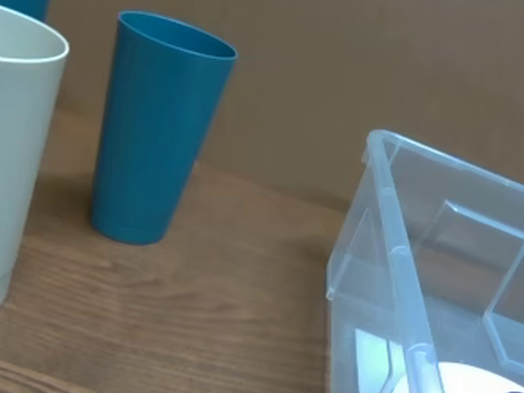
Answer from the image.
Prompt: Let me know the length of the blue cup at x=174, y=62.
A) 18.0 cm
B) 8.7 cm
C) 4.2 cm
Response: A) 18.0 cm

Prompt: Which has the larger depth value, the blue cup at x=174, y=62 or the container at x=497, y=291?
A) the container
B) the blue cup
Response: A) the container

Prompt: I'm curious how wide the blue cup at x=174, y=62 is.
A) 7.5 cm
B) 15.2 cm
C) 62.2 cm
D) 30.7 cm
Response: A) 7.5 cm

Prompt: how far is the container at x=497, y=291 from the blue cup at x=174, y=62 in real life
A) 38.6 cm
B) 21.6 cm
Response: A) 38.6 cm

